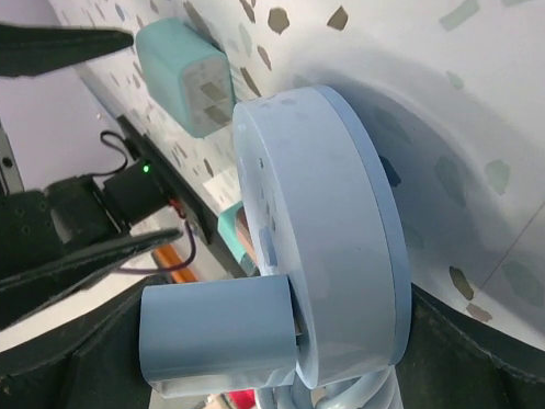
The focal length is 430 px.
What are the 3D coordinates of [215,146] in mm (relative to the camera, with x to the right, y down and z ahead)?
(-39, -39, 297)

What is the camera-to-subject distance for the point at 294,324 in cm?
11.7

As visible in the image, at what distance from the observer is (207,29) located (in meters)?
0.20

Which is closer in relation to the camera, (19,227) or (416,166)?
(416,166)

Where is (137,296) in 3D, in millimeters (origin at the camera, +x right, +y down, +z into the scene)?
(-37, 26, 119)

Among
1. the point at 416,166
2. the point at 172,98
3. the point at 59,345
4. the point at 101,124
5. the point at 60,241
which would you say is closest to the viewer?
the point at 59,345

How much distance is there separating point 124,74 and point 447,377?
1.335ft

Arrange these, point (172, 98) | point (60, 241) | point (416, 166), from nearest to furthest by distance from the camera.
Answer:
point (416, 166) → point (172, 98) → point (60, 241)

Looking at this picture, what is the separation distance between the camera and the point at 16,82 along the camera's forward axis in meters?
0.65

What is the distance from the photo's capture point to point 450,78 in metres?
0.10

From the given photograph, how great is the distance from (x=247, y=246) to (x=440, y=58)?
0.18m

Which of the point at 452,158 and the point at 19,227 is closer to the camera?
the point at 452,158

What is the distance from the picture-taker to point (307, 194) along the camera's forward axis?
105 millimetres

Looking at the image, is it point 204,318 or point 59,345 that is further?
point 204,318

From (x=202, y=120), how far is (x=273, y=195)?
0.11 metres

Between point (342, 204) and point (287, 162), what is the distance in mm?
17

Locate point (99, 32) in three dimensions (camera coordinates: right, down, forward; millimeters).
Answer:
(-75, -74, 192)

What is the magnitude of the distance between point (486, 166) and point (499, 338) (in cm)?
4.3

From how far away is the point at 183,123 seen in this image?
0.704 ft

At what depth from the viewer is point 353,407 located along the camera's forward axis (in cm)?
14.8

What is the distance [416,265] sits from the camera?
16.2 cm

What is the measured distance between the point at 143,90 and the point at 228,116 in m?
0.20

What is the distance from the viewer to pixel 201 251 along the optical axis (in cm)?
63.3
